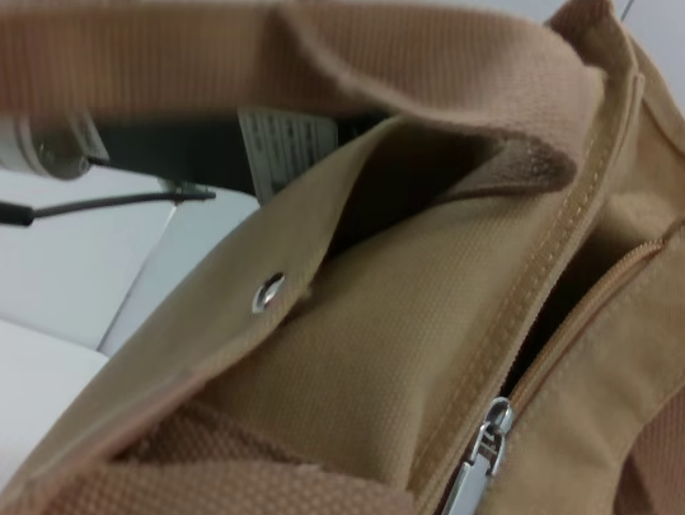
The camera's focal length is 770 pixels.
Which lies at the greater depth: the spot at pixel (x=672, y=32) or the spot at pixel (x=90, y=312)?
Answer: spot at pixel (x=90, y=312)
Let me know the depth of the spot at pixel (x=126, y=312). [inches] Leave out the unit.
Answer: 31.8
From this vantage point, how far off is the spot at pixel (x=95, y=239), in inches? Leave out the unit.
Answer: 30.7
